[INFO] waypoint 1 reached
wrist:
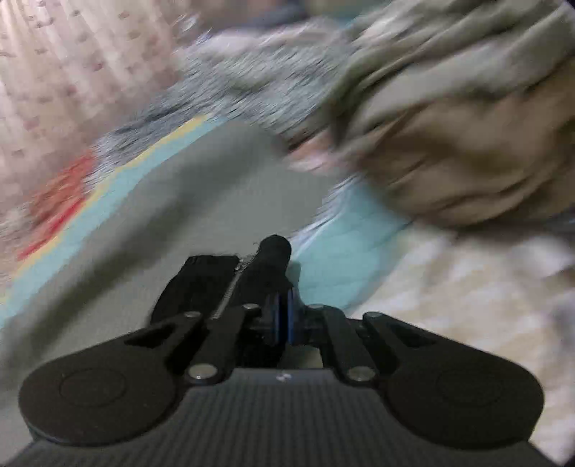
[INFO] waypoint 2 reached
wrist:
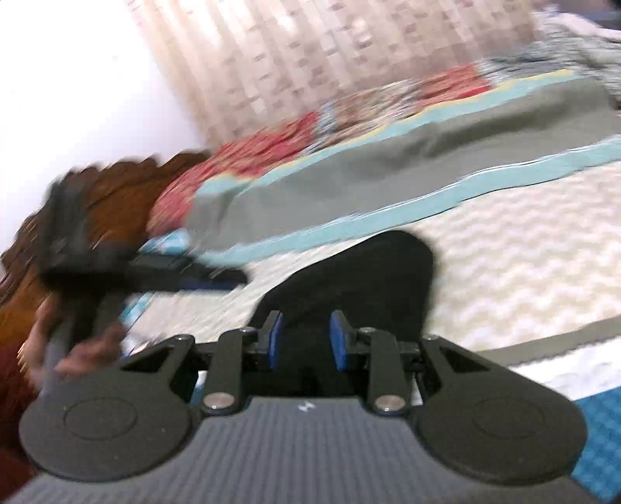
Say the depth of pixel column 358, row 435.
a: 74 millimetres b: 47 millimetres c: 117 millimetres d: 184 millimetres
b: 47 millimetres
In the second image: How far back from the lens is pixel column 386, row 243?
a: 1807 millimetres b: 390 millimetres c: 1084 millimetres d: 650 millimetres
b: 390 millimetres
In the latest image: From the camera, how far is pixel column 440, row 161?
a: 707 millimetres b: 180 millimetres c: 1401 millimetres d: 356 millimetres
a: 707 millimetres
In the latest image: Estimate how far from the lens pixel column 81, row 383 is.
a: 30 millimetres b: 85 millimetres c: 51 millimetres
c: 51 millimetres
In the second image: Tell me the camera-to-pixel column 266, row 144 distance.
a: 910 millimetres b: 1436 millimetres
b: 1436 millimetres
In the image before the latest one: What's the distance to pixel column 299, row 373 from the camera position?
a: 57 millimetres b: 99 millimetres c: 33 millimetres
a: 57 millimetres
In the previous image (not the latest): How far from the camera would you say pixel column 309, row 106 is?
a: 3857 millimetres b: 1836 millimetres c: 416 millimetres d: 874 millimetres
c: 416 millimetres
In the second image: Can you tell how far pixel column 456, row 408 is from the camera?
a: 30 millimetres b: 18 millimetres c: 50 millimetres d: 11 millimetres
c: 50 millimetres
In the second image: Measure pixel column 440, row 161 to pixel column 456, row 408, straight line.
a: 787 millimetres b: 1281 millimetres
a: 787 millimetres
